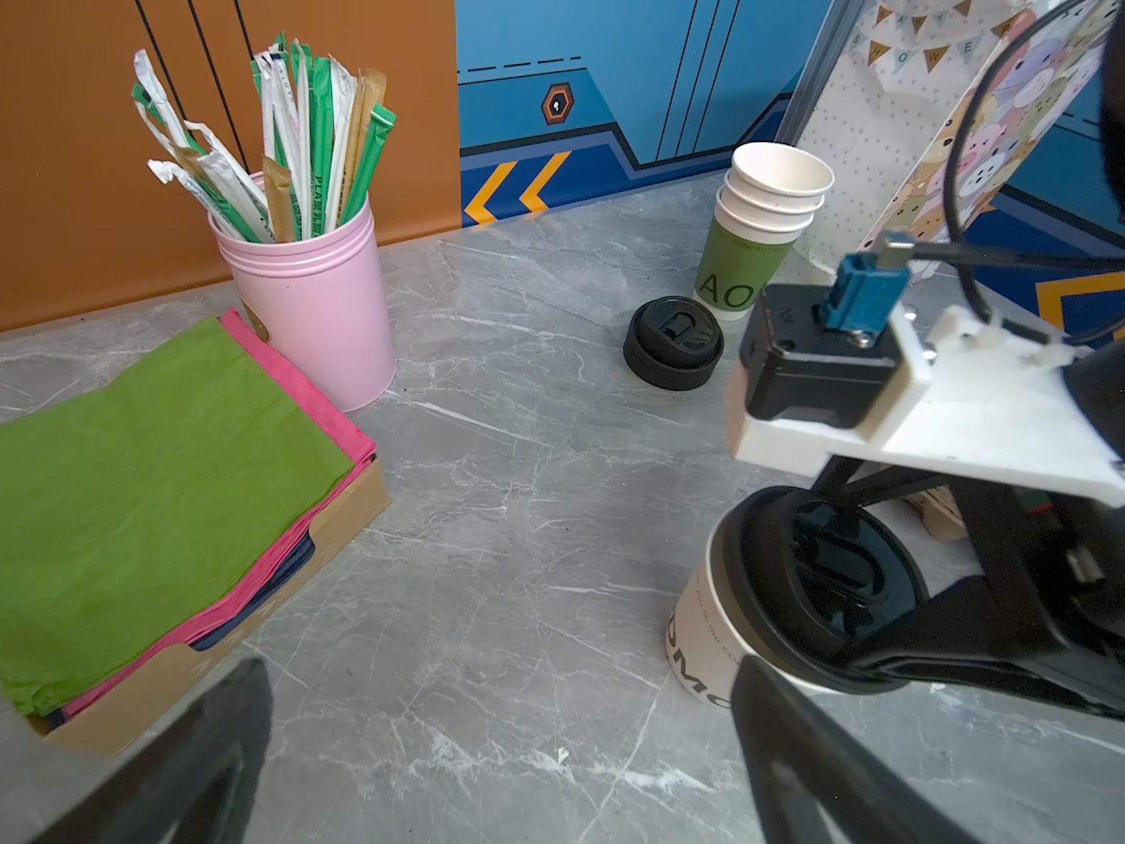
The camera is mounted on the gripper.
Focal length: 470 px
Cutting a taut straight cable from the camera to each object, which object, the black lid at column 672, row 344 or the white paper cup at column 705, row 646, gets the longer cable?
the black lid
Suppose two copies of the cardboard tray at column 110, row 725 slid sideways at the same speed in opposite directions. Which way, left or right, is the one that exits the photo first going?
left
